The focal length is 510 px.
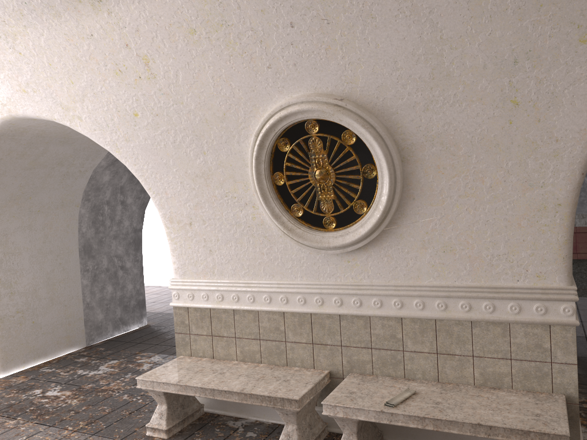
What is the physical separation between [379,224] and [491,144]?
95 centimetres

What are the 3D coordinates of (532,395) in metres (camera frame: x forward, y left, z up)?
(3.40, -1.60, -1.17)

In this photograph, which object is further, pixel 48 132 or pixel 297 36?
pixel 48 132

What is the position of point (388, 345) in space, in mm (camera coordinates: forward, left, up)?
(3895, -727, -964)

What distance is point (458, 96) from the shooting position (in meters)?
3.26

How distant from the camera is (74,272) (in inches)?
278

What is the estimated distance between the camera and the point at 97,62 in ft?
13.3

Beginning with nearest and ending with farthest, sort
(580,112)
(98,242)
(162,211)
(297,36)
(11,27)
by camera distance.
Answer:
(580,112) < (297,36) < (11,27) < (162,211) < (98,242)

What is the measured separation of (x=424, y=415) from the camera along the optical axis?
3.20m

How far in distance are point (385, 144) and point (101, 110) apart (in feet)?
8.15

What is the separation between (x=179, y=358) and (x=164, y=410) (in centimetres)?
53

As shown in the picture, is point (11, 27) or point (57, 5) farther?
point (11, 27)

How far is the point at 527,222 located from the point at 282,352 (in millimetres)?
2189

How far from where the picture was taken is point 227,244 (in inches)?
175

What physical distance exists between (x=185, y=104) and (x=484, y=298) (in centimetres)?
269

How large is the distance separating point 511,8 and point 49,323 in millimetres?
6364

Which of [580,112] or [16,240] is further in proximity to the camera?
[16,240]

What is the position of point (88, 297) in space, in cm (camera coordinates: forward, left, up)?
(725, 292, -111)

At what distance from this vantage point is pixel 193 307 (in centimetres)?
468

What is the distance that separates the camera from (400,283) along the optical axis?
12.5 ft

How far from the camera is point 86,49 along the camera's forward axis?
3.98 m

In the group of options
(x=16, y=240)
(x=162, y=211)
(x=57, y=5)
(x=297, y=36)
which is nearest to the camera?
(x=297, y=36)

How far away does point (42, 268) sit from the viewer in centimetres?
660
